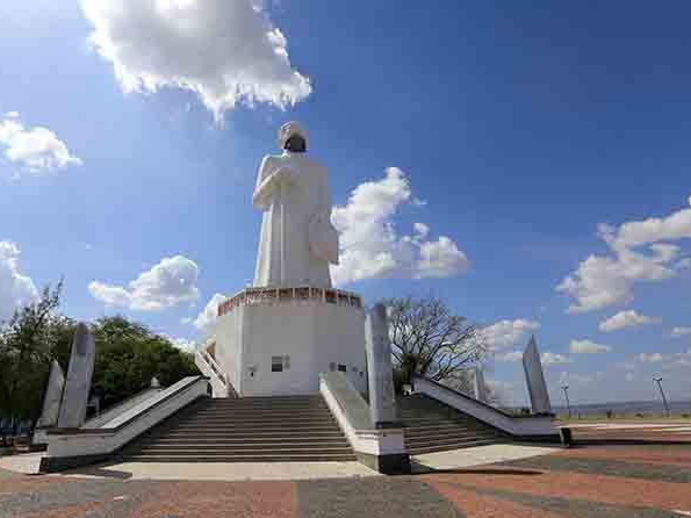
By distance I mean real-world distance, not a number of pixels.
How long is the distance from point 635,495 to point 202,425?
11793 millimetres

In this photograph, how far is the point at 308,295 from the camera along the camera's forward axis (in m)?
20.2

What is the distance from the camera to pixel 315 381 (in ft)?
62.6

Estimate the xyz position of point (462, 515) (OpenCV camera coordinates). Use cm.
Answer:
(161, 356, 583)

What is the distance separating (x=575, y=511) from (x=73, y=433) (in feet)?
37.6

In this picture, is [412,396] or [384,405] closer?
[384,405]

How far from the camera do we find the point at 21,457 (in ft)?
45.0

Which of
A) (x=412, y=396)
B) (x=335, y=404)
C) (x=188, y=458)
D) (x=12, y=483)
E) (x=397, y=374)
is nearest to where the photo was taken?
(x=12, y=483)

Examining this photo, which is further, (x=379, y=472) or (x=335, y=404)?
(x=335, y=404)

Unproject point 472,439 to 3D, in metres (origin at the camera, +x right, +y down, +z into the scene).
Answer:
(4.23, 6.12, 14.24)

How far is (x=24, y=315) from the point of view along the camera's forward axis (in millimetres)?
19100

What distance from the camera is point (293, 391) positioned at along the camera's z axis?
1879 centimetres

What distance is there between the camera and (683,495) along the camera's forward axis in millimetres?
6711

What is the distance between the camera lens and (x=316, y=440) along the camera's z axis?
1218 centimetres

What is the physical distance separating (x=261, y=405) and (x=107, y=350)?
20715 mm

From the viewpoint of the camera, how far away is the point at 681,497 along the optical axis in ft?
21.6

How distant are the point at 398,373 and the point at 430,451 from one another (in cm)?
2483

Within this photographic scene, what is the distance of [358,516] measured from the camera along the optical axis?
19.2ft

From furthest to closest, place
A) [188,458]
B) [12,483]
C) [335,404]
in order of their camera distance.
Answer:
[335,404], [188,458], [12,483]

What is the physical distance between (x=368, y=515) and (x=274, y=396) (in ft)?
39.1

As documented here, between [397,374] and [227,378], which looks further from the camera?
[397,374]

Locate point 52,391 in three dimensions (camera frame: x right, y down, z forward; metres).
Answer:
(-11.69, 5.32, 15.68)

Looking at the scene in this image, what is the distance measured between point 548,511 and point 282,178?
69.5ft
